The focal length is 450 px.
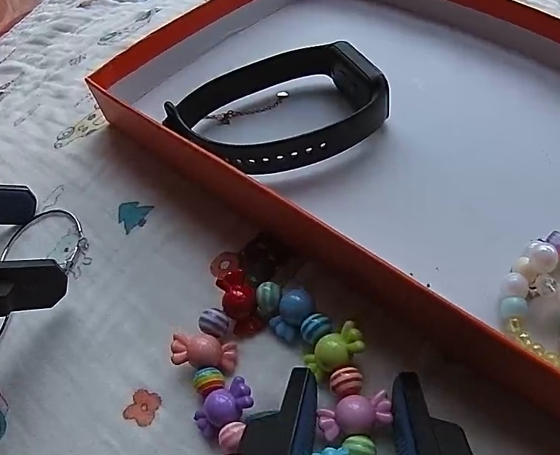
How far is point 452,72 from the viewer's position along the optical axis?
0.215 meters

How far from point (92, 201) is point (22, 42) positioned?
277mm

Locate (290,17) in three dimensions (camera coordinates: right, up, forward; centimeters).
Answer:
(0.3, 13.8, 27.3)

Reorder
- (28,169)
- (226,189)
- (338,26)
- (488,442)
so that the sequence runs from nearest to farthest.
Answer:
1. (488,442)
2. (226,189)
3. (28,169)
4. (338,26)

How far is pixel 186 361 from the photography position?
5.47 inches

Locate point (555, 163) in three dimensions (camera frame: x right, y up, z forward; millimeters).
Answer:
(119, 30, 168)

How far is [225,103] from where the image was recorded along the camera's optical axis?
21.5 cm

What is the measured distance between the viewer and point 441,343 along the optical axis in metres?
0.126

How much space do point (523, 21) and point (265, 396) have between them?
237 millimetres

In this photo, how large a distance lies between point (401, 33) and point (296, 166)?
0.425 feet

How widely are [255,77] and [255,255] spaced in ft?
0.312

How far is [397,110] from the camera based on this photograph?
0.658 ft

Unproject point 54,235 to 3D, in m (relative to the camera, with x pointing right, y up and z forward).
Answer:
(-0.105, -0.002, 0.190)

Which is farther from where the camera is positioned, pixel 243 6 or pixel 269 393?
pixel 243 6

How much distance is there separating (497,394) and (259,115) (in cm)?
16.1

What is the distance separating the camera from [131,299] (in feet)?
0.529

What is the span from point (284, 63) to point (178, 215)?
90mm

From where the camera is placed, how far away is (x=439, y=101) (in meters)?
0.201

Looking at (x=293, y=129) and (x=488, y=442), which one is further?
(x=293, y=129)

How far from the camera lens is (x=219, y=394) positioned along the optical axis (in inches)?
4.89

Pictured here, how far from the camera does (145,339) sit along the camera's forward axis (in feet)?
0.493

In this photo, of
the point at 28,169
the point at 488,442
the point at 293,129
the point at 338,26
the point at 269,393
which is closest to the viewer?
the point at 488,442
